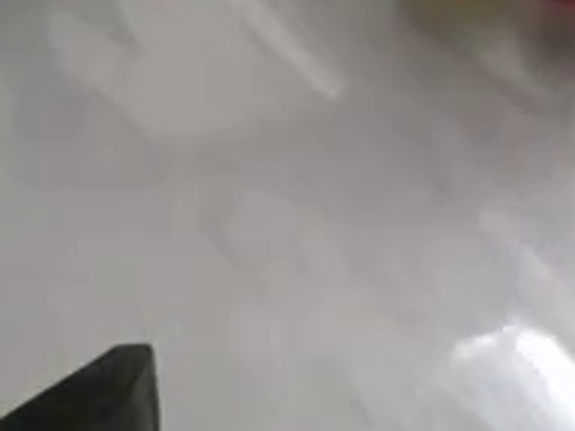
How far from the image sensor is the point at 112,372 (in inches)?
3.84

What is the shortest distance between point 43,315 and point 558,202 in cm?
23.6

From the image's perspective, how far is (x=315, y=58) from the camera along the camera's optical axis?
1.535 ft

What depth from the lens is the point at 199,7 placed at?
0.491m

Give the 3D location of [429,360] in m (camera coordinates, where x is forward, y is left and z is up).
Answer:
(0.405, -0.060, -0.061)

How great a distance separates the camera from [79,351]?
1.423 feet

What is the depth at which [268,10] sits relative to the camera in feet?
1.585

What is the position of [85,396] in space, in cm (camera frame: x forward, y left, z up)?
(9.0, 1.9, -1.7)

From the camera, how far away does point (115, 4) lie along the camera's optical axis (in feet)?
1.643

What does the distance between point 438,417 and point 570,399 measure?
0.053 meters

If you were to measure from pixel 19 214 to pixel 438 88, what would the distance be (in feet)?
0.681

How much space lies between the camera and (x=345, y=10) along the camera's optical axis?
0.475 metres

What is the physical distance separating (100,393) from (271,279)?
0.339m

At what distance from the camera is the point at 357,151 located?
44.6cm

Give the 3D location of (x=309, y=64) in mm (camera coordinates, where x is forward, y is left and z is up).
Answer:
(467, -11, 73)

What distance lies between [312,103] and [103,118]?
10.4 cm

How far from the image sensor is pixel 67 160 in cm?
47.2

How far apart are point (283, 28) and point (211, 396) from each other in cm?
18.3
